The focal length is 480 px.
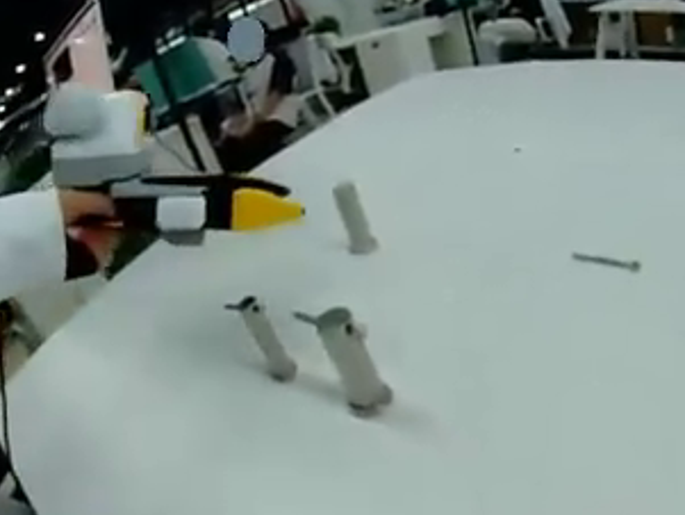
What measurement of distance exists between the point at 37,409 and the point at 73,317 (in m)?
0.191

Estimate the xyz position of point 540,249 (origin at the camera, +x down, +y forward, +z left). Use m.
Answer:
(-0.009, 0.352, -0.151)

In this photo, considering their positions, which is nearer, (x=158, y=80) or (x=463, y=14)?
(x=158, y=80)

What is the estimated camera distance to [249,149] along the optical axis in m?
2.550

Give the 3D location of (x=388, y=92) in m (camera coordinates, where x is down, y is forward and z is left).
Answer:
(-0.390, 1.091, -0.098)

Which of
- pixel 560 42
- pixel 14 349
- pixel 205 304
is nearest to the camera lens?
pixel 205 304

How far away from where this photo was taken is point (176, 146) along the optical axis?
211.5cm

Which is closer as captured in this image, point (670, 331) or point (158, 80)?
point (670, 331)

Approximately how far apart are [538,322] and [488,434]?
0.090 m

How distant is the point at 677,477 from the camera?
0.163m

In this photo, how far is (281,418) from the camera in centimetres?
29.2

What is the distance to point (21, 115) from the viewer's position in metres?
4.488

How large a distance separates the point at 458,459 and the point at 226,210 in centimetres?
22.2

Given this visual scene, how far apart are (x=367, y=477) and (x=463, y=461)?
51mm

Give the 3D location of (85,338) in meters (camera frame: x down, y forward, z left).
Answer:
(0.084, 0.521, 0.313)

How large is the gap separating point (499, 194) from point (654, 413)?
29.1cm

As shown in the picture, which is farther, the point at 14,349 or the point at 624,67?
the point at 14,349

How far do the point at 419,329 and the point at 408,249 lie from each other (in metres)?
0.113

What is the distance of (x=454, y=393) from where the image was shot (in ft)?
0.854

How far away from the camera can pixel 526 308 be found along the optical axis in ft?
0.984

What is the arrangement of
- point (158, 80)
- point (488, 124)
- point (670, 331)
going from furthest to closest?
point (158, 80)
point (488, 124)
point (670, 331)

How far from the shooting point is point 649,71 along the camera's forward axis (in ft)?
2.464

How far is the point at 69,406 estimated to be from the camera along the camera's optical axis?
15.88 inches
